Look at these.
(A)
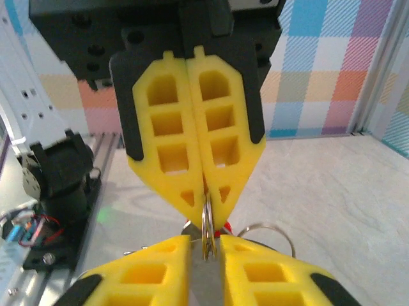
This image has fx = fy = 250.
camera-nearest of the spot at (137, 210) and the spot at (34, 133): the spot at (34, 133)
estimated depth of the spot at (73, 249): 358 millimeters
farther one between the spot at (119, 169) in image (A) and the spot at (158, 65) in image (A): the spot at (119, 169) in image (A)
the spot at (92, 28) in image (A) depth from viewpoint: 91 millimeters
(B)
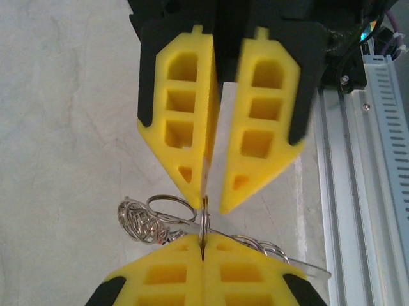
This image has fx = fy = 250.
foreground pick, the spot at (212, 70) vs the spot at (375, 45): the spot at (212, 70)
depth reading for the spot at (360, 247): 294 millimeters
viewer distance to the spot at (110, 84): 396 millimeters
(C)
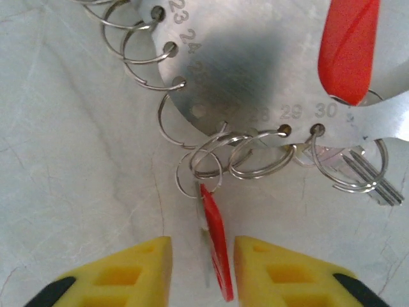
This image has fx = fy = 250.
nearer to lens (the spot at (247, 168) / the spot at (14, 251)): the spot at (247, 168)
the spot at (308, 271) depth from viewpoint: 66 millimeters
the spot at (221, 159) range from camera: 92 millimeters
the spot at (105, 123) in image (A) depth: 674 millimeters
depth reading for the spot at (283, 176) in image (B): 330 millimeters
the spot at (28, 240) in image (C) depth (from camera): 116 millimeters
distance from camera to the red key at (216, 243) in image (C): 102 millimeters
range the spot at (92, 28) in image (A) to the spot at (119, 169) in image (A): 482 millimeters
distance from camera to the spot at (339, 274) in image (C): 63 millimeters
